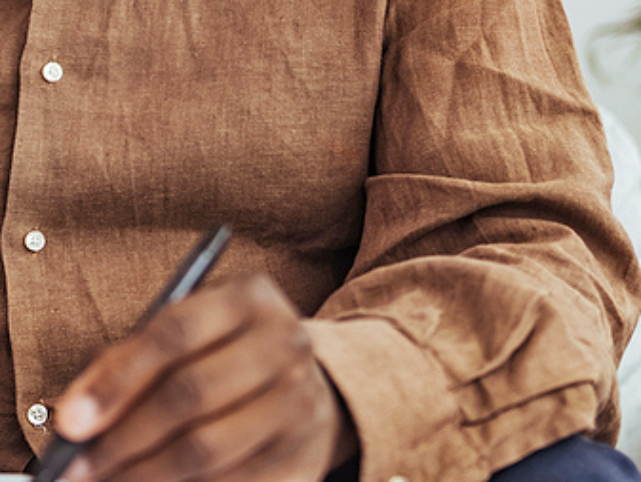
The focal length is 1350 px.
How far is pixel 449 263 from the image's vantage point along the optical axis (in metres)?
0.75

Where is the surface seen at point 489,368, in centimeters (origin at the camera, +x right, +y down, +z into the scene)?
(8, 6, 69)

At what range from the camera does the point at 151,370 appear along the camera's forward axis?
52cm

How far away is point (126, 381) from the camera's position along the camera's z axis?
51 cm

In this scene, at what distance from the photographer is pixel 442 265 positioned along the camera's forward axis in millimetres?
749

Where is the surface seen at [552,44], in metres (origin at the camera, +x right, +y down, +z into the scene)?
(0.15, -0.13, 0.94)

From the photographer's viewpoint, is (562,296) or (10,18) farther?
(10,18)

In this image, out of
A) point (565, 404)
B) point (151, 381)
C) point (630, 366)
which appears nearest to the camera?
point (151, 381)

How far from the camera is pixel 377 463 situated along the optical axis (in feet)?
2.09

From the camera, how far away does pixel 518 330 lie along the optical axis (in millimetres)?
701

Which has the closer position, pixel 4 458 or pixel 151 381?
pixel 151 381

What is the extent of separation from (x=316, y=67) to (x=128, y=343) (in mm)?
474

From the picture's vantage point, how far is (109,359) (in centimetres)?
52

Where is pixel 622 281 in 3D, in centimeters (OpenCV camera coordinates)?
(18, 2, 86)

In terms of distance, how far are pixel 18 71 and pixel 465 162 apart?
33 centimetres

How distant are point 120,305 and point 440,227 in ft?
0.76

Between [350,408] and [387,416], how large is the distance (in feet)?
0.07

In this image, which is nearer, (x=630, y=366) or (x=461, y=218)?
(x=461, y=218)

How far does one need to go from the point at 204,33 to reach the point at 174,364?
0.49m

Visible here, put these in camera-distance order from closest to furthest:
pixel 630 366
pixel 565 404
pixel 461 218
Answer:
pixel 565 404
pixel 461 218
pixel 630 366

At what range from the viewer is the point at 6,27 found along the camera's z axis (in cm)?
99

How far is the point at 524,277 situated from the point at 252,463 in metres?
0.24

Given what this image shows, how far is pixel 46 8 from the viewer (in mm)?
968
